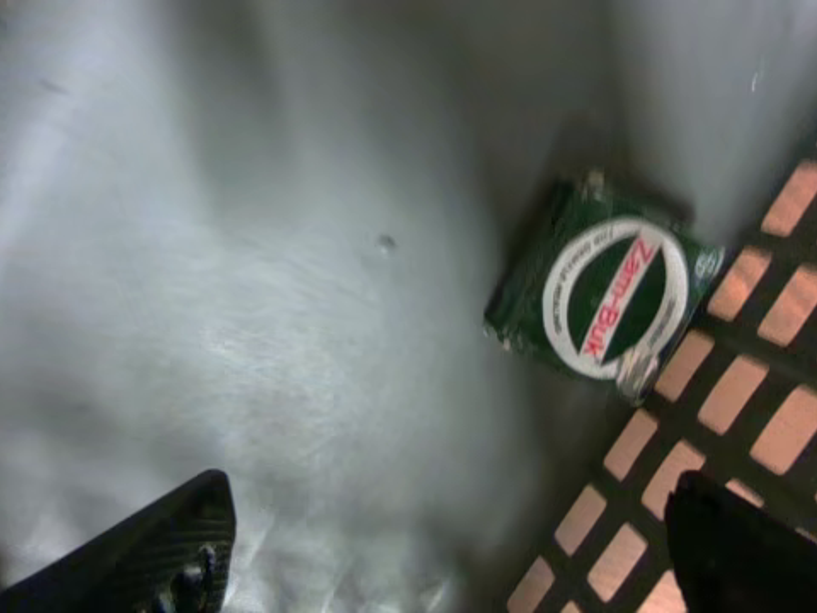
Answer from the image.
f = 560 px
[request] Would a 4 inches slot accommodate the teal packet widthwise? (yes/no)
[reply] yes
[request] Tell me the distance between the camera and the teal packet.
[reply] approx. 7 inches
